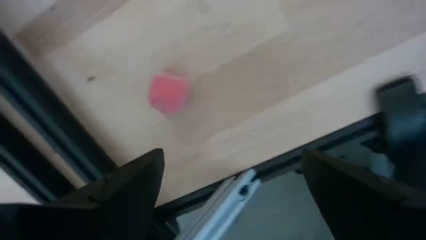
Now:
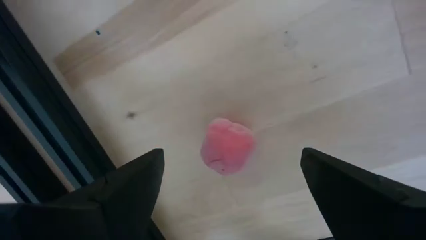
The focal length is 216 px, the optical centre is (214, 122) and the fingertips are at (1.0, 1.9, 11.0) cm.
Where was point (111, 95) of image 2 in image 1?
[71, 63]
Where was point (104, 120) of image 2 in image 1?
[68, 85]
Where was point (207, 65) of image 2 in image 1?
[145, 32]
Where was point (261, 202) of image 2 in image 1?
[203, 140]
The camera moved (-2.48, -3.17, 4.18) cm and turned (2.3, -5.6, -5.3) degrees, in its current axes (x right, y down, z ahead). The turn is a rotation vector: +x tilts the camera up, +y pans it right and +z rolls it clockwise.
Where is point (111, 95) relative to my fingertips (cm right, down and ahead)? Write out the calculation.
In image 1: (71, 63)
Lens distortion: small
Corrected for the turn = (71, 63) rotated by (-2.3, 5.6, 5.3) degrees = (106, 64)
Parallax in y = 64 - 95 = -31 px
Pixels from centre = 64 - 122 = -58 px
Depth = (focal length * move down - pixels from centre * move ahead) / parallax = (216 * (-3.17) - (-58) * 4.18) / (-31) = (-684.72 - (-242.44)) / (-31) = -442.28 / (-31) = 14.3 cm
Right of the camera = (x - centre x) * depth / focal length = (111 - 214) * 14.3 / 216 = -6.8 cm
Down from the camera = (y - centre y) * depth / focal length = (95 - 122) * 14.3 / 216 = -1.8 cm
From the fingertips = (right, down, depth) - fingertips = (-6.8, -1.8, 14.3) - (1.0, 1.9, 11.0) = (-7.8, -3.7, 3.3) cm
Between the fingers? no
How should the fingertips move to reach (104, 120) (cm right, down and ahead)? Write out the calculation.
In image 1: (68, 85)
Lens distortion: small
Corrected for the turn = (68, 85) rotated by (-2.3, 5.6, 5.3) degrees = (101, 84)
Parallax in y = 84 - 120 = -36 px
Pixels from centre = 84 - 122 = -38 px
Depth = (focal length * move down - pixels from centre * move ahead) / parallax = (216 * (-3.17) - (-38) * 4.18) / (-36) = (-684.72 - (-158.84)) / (-36) = -525.88 / (-36) = 14.6 cm
Right of the camera = (x - centre x) * depth / focal length = (104 - 214) * 14.6 / 216 = -7.4 cm
Down from the camera = (y - centre y) * depth / focal length = (120 - 122) * 14.6 / 216 = -0.1 cm
From the fingertips = (right, down, depth) - fingertips = (-7.4, -0.1, 14.6) - (1.0, 1.9, 11.0) = (-8.4, -2.0, 3.6) cm
Between the fingers? no
